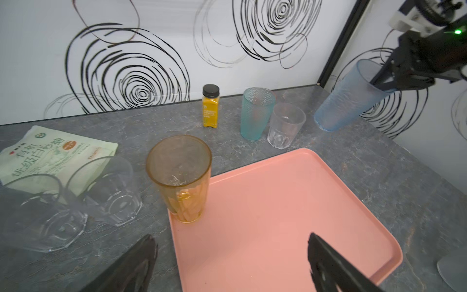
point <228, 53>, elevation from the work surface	11.8 cm
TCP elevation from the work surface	21.2 cm
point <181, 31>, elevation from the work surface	17.4 cm
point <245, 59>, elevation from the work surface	10.0 cm
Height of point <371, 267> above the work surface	0.0 cm
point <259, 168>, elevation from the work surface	0.0 cm
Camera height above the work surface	31.5 cm
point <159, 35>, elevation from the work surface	16.5 cm
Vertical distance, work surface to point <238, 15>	21.5 cm
